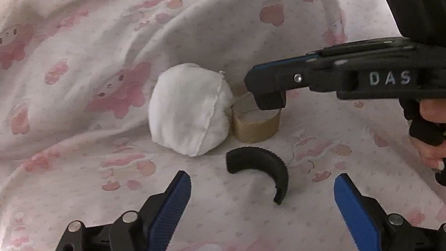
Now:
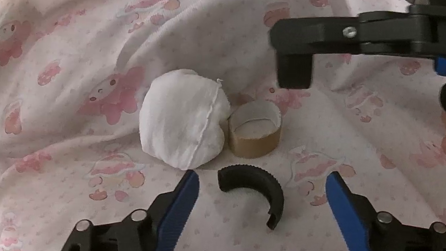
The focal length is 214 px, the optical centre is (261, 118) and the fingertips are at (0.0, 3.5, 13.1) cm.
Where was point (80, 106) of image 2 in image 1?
[88, 102]
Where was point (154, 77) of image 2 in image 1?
[161, 71]
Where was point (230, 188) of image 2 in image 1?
[237, 170]
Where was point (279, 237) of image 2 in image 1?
[286, 212]
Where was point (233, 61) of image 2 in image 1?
[234, 55]
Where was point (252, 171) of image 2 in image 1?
[257, 153]
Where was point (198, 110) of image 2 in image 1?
[204, 100]
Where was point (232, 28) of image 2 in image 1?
[231, 25]
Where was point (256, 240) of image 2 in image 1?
[265, 216]
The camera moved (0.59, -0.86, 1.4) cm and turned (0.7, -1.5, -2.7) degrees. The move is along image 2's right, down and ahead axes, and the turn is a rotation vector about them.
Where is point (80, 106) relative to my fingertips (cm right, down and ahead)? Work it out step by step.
Same point in image 1: (88, 102)
Lens distortion: too large to triangulate
Depth by eye ≈ 12.3 cm
Right of the camera ≈ -14.4 cm
Down from the camera ≈ -0.9 cm
From the fingertips = (right, down, depth) - fingertips = (-14.4, -0.9, 12.3) - (0.0, 3.5, 13.1) = (-14.4, -4.4, -0.8) cm
Between the fingers? no
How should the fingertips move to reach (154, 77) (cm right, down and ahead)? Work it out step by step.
Same point in image 1: (161, 71)
Lens distortion: noticeable, but triangulation still works here
With the camera's turn undone = (161, 71) rotated by (-0.7, 1.5, 2.7) degrees = (170, 70)
Disparity in x = 170 - 154 = 16 px
Pixels from centre = 170 - 261 = -91 px
Depth = (focal length · move right - pixels from centre · move ahead) / disparity = (214 · 0.59 - (-91) · 1.4) / 16 = (126.26 - (-127.4)) / 16 = 253.66 / 16 = 15.9 cm
Right of the camera ≈ -8.9 cm
Down from the camera ≈ -3.3 cm
From the fingertips = (right, down, depth) - fingertips = (-8.9, -3.3, 15.9) - (0.0, 3.5, 13.1) = (-8.9, -6.8, 2.8) cm
Between the fingers? no
